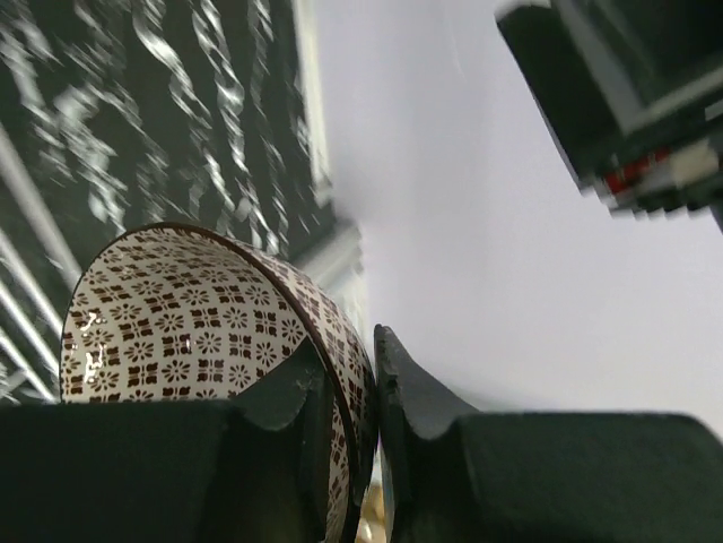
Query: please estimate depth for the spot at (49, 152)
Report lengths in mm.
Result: Approx. 275 mm
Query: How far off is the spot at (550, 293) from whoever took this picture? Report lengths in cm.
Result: Approx. 59.1 cm
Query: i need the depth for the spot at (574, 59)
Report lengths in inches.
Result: Approx. 7.0 in
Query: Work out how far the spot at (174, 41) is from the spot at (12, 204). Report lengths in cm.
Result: Approx. 16.8 cm
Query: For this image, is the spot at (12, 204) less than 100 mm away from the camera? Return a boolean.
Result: False
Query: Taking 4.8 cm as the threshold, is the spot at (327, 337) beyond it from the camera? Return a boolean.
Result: True
